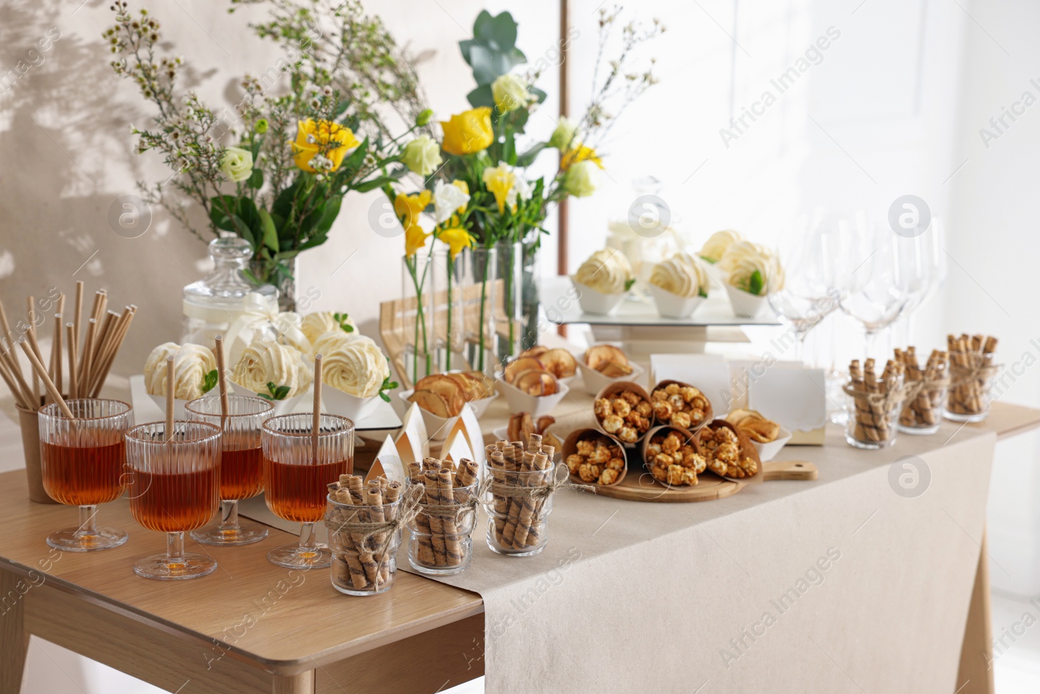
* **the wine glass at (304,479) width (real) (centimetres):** 7
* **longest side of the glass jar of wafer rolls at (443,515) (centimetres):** 10
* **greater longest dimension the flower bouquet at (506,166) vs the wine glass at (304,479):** flower bouquet
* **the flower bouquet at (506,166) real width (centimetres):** 22
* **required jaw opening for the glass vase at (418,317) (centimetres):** 4
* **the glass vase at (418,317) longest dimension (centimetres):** 14
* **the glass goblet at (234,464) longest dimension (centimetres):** 13
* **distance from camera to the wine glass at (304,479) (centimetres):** 125
